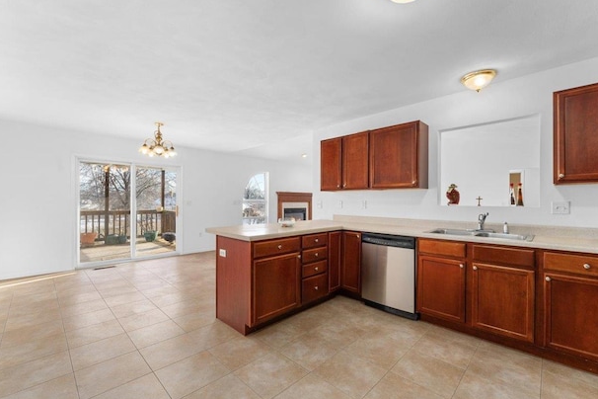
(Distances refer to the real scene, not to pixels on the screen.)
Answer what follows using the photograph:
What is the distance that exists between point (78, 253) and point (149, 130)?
2.55 metres

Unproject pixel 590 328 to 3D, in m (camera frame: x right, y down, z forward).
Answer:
(2.05, 0.91, 1.81)

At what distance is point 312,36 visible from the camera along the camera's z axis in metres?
1.99

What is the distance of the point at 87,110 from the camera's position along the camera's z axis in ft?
11.8

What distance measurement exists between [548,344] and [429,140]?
2.20 metres

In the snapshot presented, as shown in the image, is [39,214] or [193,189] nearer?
[39,214]

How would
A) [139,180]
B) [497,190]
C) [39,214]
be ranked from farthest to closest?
1. [139,180]
2. [39,214]
3. [497,190]

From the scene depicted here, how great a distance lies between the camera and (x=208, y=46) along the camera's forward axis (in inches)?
84.1

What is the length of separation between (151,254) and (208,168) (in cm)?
231

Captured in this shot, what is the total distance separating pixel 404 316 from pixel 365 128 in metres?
2.51

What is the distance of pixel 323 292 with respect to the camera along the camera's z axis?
3041 mm

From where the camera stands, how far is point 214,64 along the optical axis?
2.42m

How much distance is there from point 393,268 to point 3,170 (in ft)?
19.2

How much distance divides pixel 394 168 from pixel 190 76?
95.8 inches

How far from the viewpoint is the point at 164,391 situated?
67.0 inches

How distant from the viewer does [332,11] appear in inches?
67.9

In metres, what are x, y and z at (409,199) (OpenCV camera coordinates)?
(1.41, -0.01, 3.35)

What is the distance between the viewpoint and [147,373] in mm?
1876

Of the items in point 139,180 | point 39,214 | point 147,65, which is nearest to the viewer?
point 147,65

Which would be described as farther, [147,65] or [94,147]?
[94,147]

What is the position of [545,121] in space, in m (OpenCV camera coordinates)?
(2.35, -0.74, 2.48)

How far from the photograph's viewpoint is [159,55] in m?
2.26

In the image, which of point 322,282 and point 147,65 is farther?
point 322,282
